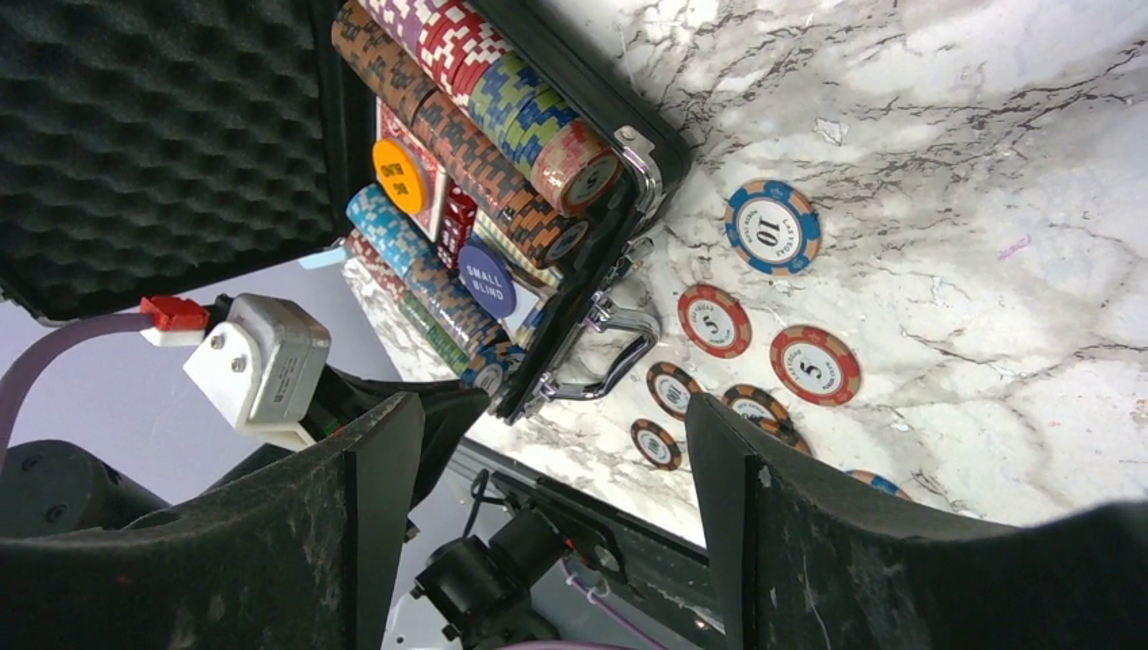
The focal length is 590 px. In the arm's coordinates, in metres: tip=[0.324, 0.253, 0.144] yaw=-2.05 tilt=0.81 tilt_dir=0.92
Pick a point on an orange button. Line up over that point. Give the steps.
Orange button: at (397, 176)
Where the gripper would land: (811, 213)
Offset right in the image ≈ -0.241 m
Offset up in the image ≈ -0.062 m (measured in the arm's xy plane; from this camera angle, the point appears above the landing spot)
Image right, in the arm's axes = (cos(yaw), sin(yaw)) = (cos(-2.05), sin(-2.05)) = (-0.461, -0.887)
Image up, in the arm's axes = (-sin(yaw), cos(yaw)) = (0.887, -0.461)
Move = offset right · image right + offset up · image up = -0.241 · (-0.461, -0.887) + (-0.062) · (0.887, -0.461) = (0.056, 0.242) m
Target = tip + move = (0.324, 0.253) + (0.056, 0.242) = (0.380, 0.495) m
Distance to move = √(0.056² + 0.242²) = 0.248 m
Lined up to begin with (within 0.02 m)? 0.248 ≥ 0.02, so no
